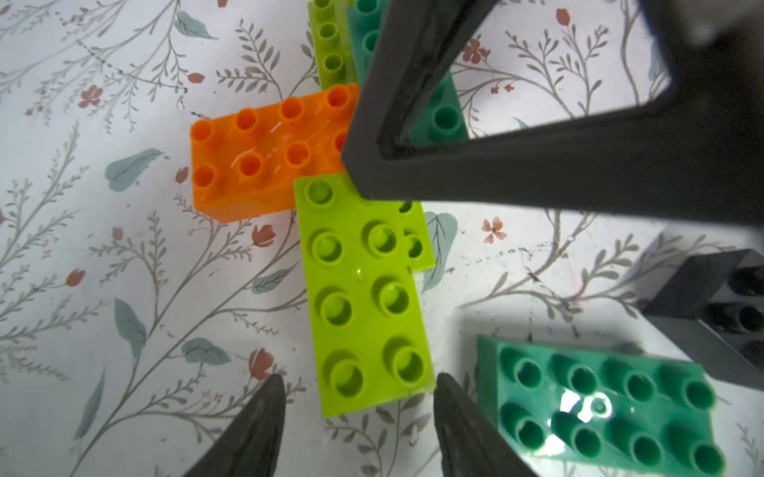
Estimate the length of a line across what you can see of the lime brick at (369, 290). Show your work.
Actual size: about 3.1 cm
Edge pixels: (308, 298), (415, 285)
Apparent size = sqrt((415 - 308)^2 + (298 - 285)^2) = 108 px
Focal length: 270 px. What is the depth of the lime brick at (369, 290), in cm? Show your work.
Distance = focal length * actual size / apparent size = 270 * 3.1 / 108 = 7.8 cm
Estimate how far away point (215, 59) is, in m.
0.147
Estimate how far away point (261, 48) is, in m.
0.145
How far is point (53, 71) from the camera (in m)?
0.161
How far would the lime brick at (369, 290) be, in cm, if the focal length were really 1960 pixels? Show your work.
Distance = focal length * actual size / apparent size = 1960 * 3.1 / 108 = 56.3 cm
